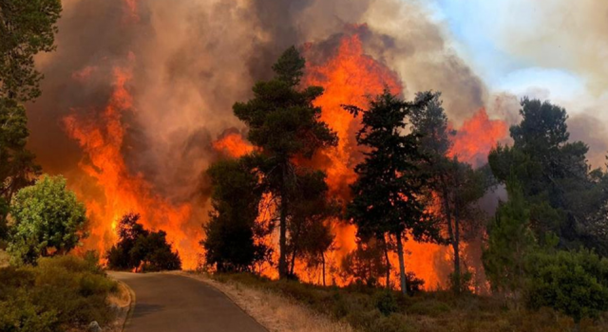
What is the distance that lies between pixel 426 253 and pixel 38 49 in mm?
69383

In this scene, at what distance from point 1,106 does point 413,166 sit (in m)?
23.9

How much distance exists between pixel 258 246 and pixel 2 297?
24404 mm

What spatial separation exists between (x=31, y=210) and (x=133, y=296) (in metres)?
7.28

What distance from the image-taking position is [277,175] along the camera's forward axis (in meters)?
30.4

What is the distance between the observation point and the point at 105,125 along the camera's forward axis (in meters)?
62.8

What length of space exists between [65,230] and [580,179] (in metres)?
40.9

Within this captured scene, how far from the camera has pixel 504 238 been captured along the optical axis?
2164 cm

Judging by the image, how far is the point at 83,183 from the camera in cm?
5922

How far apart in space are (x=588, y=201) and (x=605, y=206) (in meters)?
1.34

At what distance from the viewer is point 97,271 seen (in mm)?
19375

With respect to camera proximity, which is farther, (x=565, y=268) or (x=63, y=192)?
(x=63, y=192)

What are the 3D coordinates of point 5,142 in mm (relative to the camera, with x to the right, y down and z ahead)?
(-17430, -1403, 19969)

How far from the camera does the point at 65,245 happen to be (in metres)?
19.6

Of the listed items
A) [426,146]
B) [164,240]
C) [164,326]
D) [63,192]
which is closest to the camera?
[164,326]

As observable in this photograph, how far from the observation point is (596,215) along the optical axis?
29.3 meters

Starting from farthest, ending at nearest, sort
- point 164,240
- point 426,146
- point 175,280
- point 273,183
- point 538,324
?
point 164,240
point 426,146
point 273,183
point 175,280
point 538,324

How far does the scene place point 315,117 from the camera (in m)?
32.6

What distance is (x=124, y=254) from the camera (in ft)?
169

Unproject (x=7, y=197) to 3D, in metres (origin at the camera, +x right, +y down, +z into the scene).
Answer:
(-38.08, 4.06, 43.91)

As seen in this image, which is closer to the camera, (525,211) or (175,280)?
(525,211)

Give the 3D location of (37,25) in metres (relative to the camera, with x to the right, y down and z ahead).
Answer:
(-11.12, -5.88, 14.26)

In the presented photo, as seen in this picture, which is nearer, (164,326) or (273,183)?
(164,326)
